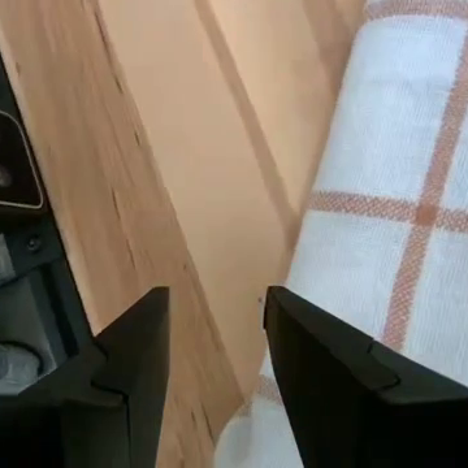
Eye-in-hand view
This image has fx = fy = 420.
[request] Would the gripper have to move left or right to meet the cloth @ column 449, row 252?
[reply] right
